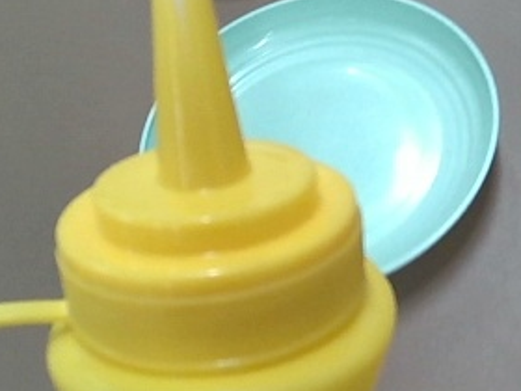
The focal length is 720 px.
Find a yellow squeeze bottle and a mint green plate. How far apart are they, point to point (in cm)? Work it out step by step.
Yellow squeeze bottle: pixel (220, 345), depth ≈ 7.9 cm
Mint green plate: pixel (358, 77), depth ≈ 42.1 cm
Offset across the image ≈ 11.0 cm
Depth offset = 42.1 - 7.9 = 34.2 cm
Straight-line distance = √(offset across the image² + depth offset²) = √(11.0² + 34.2²) = 35.9 cm
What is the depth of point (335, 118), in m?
0.411
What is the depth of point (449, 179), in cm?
37.2
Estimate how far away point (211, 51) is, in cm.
8.5
